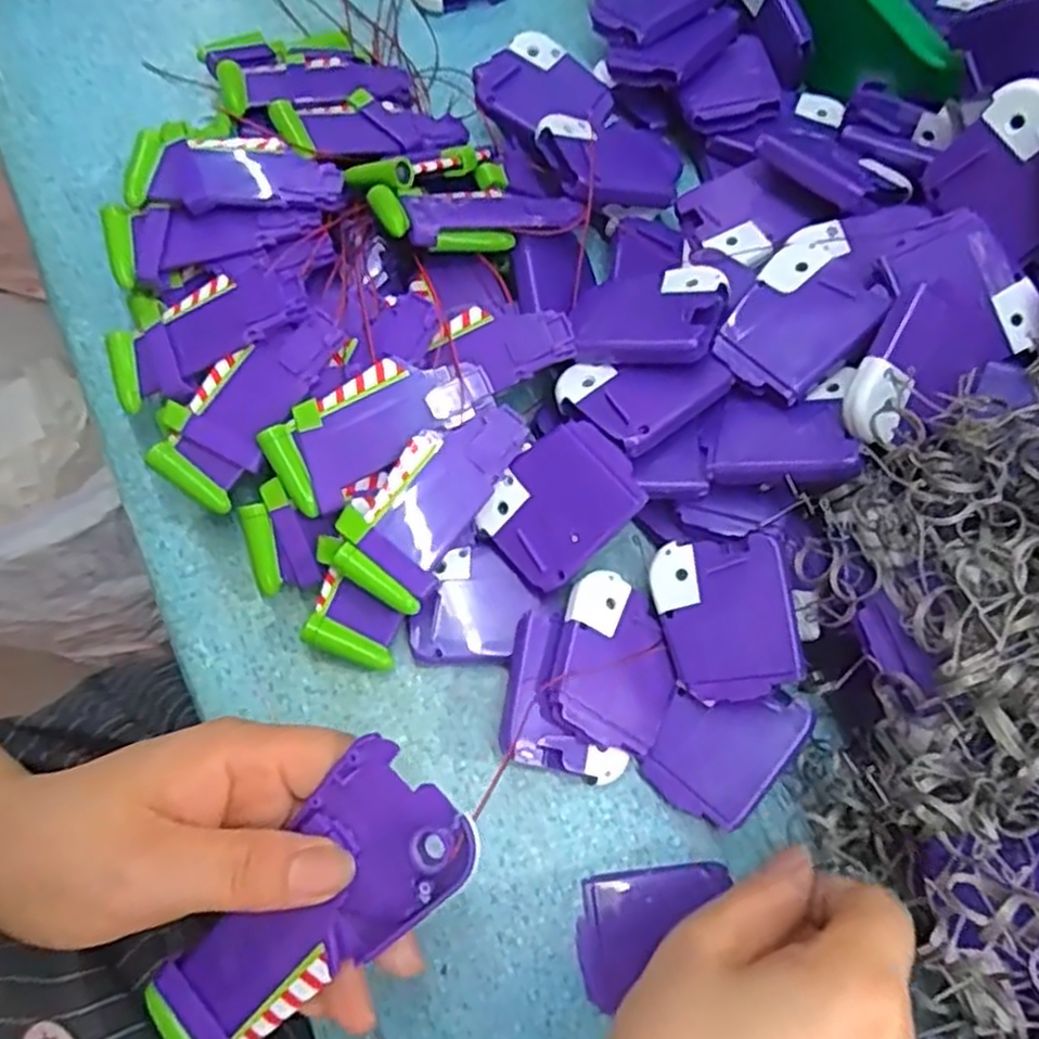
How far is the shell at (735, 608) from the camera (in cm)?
30.8
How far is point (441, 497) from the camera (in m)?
0.308
